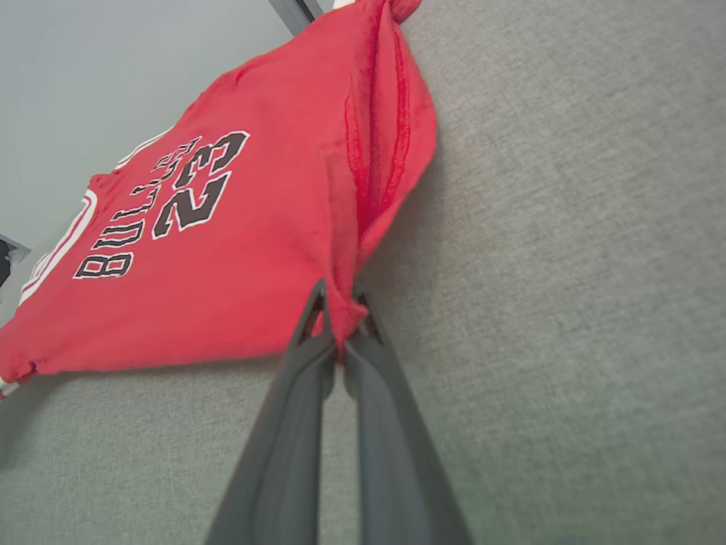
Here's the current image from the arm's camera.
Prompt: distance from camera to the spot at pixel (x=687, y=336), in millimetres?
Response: roughly 95 millimetres

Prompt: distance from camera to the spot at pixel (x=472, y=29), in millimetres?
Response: roughly 191 millimetres

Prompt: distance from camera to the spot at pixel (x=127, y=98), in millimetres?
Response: roughly 665 millimetres

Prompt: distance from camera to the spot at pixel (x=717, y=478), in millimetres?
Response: roughly 83 millimetres

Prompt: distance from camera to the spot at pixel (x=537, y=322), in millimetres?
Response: roughly 114 millimetres

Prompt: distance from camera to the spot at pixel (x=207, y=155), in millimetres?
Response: roughly 266 millimetres

